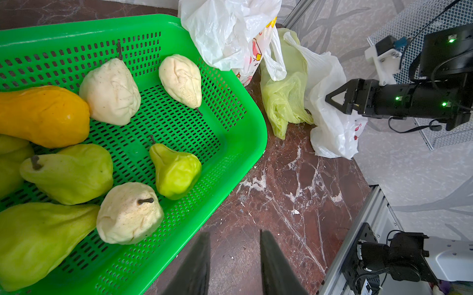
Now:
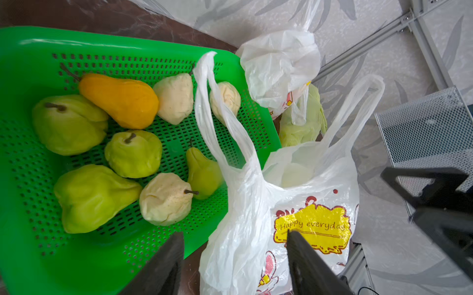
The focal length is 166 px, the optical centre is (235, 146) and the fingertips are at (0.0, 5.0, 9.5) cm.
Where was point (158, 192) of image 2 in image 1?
[109, 212]
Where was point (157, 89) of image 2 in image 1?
[82, 89]
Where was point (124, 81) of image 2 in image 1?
[21, 92]
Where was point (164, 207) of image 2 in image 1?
[119, 227]
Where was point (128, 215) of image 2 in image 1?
[97, 241]
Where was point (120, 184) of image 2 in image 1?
[65, 215]
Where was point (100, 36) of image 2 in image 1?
out of view
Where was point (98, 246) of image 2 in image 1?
[69, 286]
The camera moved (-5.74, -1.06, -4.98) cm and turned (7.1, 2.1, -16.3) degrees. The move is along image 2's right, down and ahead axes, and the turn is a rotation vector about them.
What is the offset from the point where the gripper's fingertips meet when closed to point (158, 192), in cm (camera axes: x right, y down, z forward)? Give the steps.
In image 1: (109, 212)
Lens distortion: small
With the camera's turn undone = (109, 212) rotated by (-7.1, -2.1, 16.3) degrees = (75, 196)
Disparity in x = 75 − 158 = -83 px
Pixels from centre = 75 − 235 = -160 px
Depth = (focal length × move right − pixels from centre × move ahead) / disparity = (166 × (-5.74) − (-160) × (-4.98)) / (-83) = (-952.84 − 796.8) / (-83) = -1749.64 / (-83) = 21.1 cm
Right of the camera ≈ -9.8 cm
Down from the camera ≈ 5.5 cm
Offset = (right, down, depth) − fingertips = (-9.8, 5.5, 21.1) − (0.0, 5.0, 9.5) = (-9.8, 0.5, 11.6) cm
Between the fingers? no
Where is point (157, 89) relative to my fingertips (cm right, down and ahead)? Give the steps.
In image 1: (82, 89)
Lens distortion: small
With the camera's turn undone = (82, 89) rotated by (-7.1, -2.1, 16.3) degrees = (98, 69)
Disparity in x = 98 − 157 = -59 px
Pixels from centre = 98 − 235 = -137 px
Depth = (focal length × move right − pixels from centre × move ahead) / disparity = (166 × (-5.74) − (-137) × (-4.98)) / (-59) = (-952.84 − 682.26) / (-59) = -1635.1 / (-59) = 27.7 cm
Right of the camera ≈ -13.1 cm
Down from the camera ≈ -8.9 cm
Offset = (right, down, depth) − fingertips = (-13.1, -8.9, 27.7) − (0.0, 5.0, 9.5) = (-13.1, -13.9, 18.2) cm
Between the fingers? no
